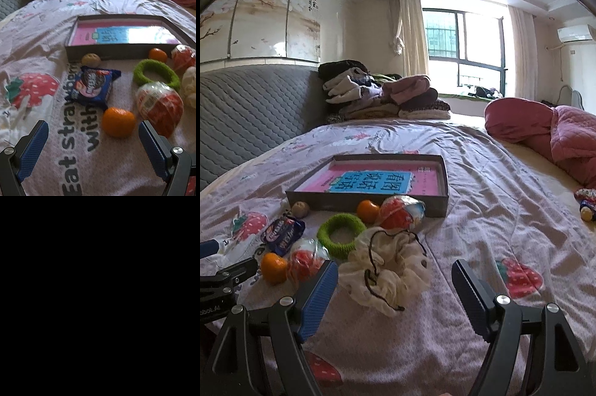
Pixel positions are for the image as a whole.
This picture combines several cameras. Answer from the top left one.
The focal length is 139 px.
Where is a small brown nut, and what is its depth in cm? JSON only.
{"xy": [90, 59], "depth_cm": 24.4}
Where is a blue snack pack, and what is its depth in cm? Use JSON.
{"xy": [94, 86], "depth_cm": 19.6}
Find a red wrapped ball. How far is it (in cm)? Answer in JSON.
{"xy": [160, 105], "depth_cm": 14.3}
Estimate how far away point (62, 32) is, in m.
0.396
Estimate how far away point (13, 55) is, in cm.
32.0
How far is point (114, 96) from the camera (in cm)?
21.0
